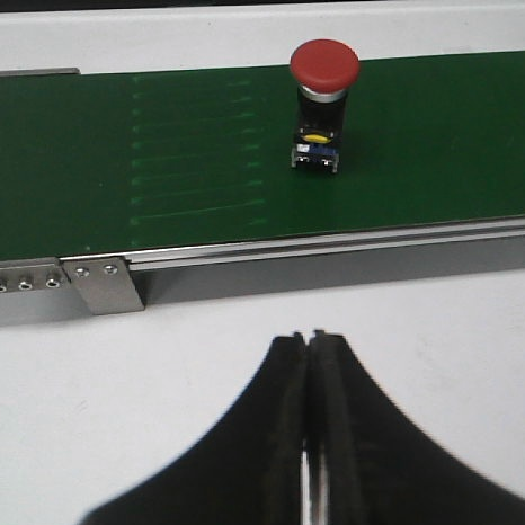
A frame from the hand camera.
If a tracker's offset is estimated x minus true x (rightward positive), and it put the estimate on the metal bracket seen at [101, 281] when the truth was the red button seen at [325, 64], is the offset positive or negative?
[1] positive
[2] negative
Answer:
2
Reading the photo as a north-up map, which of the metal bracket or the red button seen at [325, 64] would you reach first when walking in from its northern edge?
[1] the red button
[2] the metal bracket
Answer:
1
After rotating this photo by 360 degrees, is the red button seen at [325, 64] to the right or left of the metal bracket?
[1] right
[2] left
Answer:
1
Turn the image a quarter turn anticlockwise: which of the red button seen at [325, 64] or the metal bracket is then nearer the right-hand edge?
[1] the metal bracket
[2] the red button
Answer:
1
